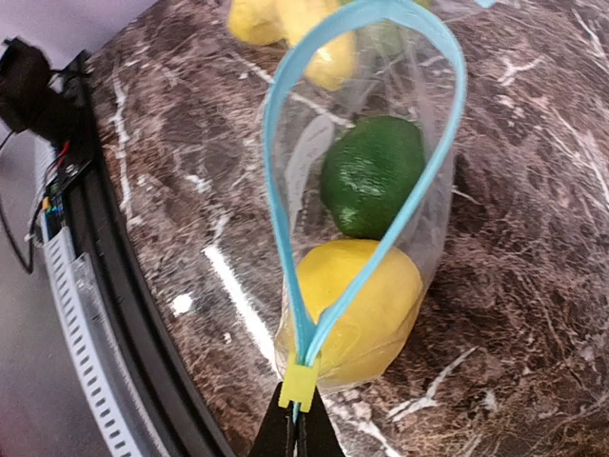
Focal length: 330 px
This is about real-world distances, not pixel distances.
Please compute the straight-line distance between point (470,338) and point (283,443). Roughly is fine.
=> Around 17 cm
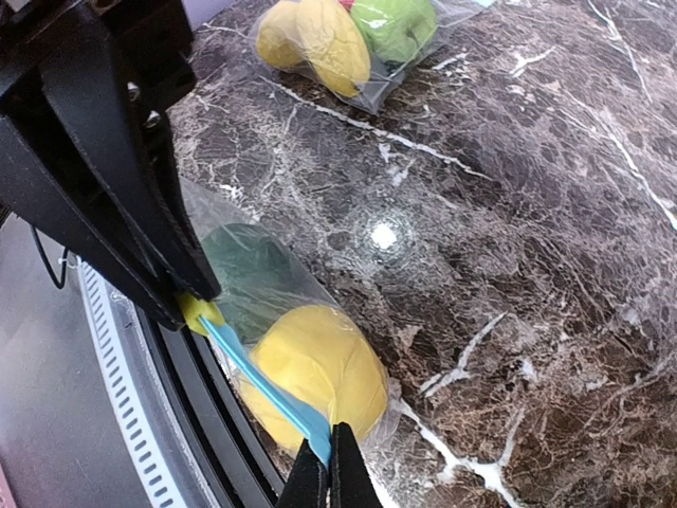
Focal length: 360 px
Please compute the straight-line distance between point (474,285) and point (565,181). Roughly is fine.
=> Around 11 cm
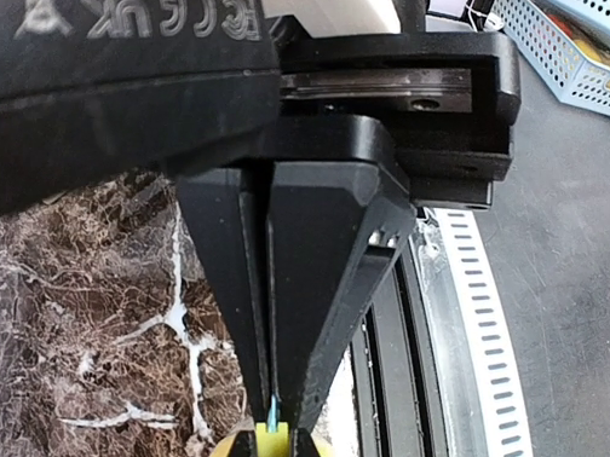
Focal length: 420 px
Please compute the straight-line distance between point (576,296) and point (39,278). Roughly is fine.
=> Around 43 cm
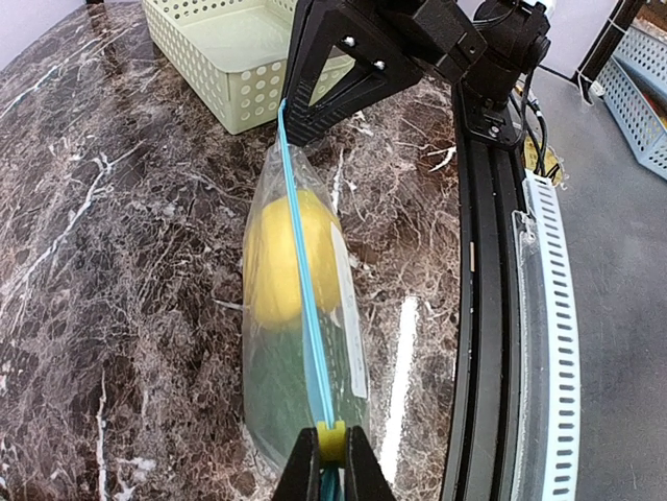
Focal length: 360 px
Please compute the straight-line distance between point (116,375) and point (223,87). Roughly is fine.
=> Around 24 cm
